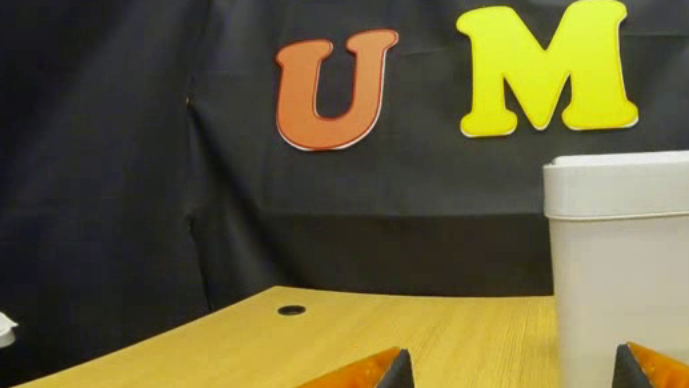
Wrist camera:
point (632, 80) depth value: 61.4 centimetres
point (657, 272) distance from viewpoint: 22.4 centimetres
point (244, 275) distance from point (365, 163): 41.9 centimetres
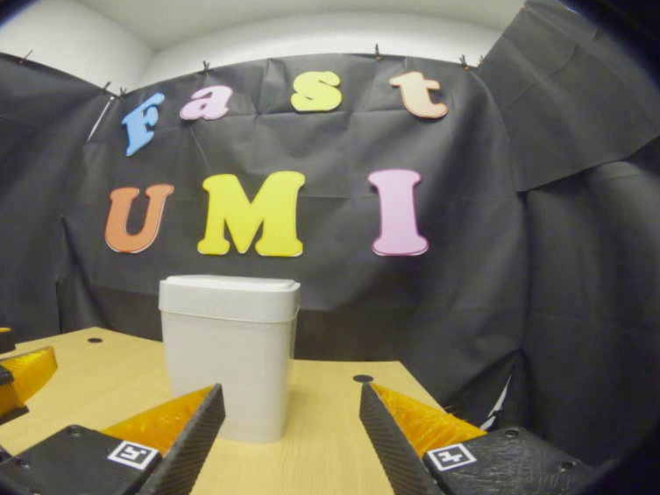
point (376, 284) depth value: 80.7 centimetres
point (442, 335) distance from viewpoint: 77.9 centimetres
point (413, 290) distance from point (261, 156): 69.8 centimetres
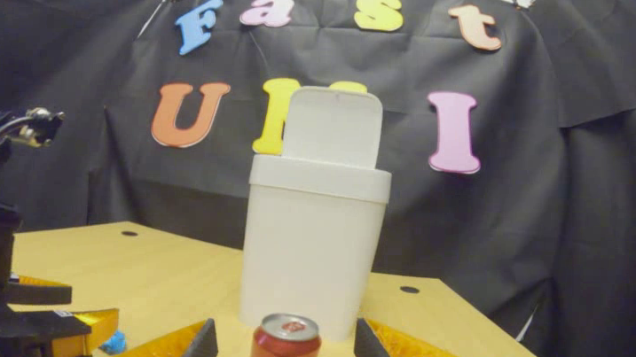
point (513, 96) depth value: 77.8 centimetres
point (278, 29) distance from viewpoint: 96.7 centimetres
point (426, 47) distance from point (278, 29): 56.1 centimetres
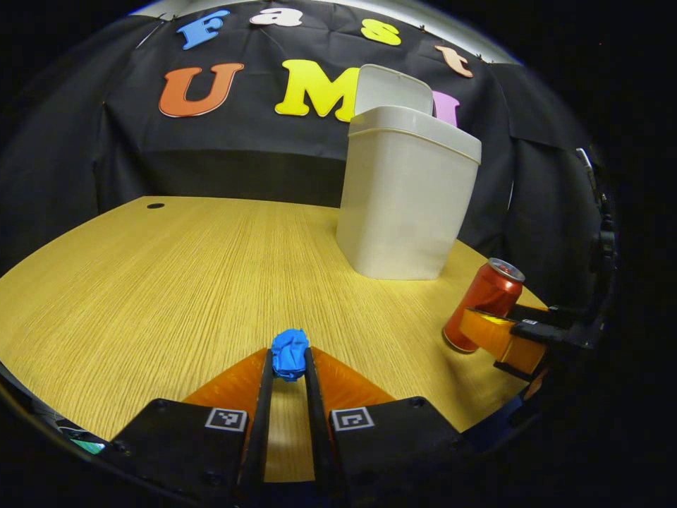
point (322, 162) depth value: 64.3 centimetres
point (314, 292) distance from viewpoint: 26.7 centimetres
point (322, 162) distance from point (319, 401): 68.8 centimetres
